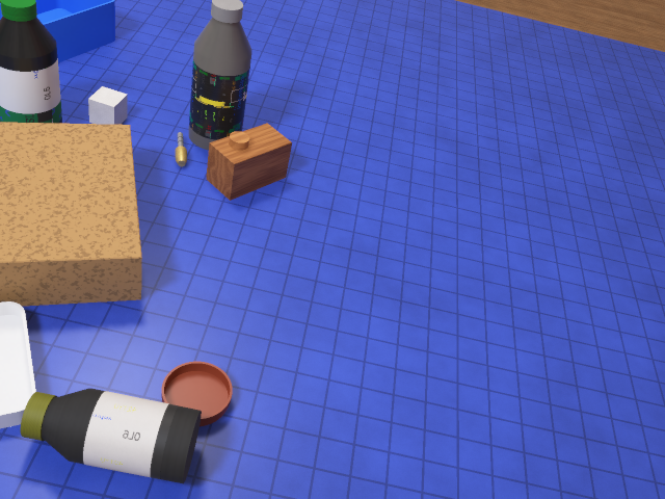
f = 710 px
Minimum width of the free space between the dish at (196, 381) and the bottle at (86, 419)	0.7 cm
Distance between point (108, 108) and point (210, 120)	10.7 cm
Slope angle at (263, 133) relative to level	0°
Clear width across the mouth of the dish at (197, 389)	4.8 cm
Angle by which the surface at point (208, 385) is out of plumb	90°
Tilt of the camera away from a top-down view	48°
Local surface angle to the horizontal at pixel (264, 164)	90°
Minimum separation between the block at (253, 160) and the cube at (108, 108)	12.0 cm
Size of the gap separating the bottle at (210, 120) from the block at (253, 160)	2.8 cm
